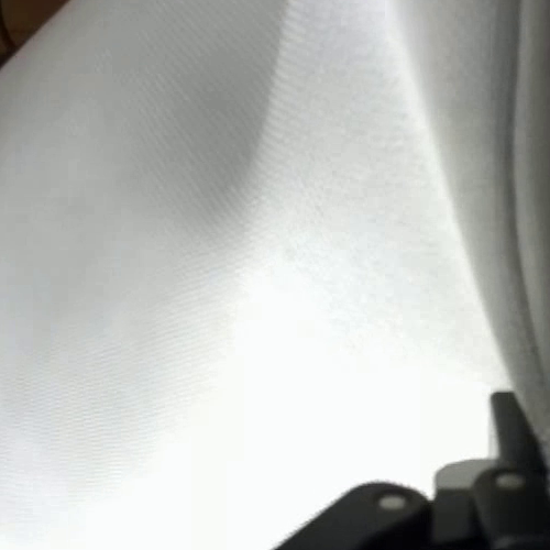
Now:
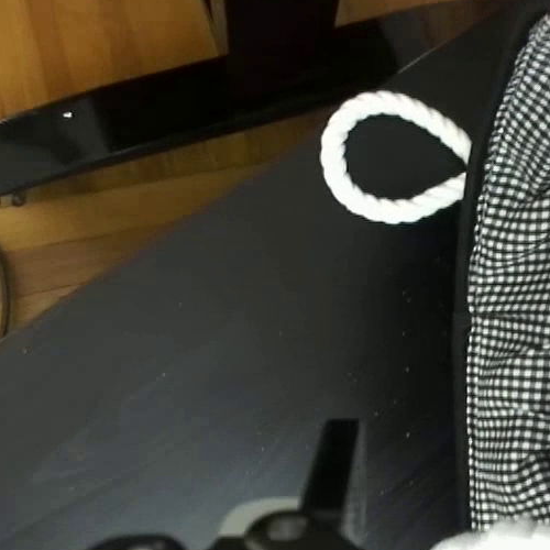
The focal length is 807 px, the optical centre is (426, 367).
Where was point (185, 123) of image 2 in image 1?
out of view
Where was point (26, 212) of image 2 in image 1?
out of view
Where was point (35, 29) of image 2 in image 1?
out of view
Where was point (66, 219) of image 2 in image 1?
out of view
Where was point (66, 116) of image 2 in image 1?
out of view
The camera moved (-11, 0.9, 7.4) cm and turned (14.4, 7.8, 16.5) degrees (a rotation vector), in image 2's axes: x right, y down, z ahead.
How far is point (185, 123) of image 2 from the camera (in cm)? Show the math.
In image 1: out of view, so can't triangulate
Estimated depth ≈ 84.2 cm
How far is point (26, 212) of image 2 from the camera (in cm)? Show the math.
In image 1: out of view, so can't triangulate
Estimated depth ≈ 92.1 cm
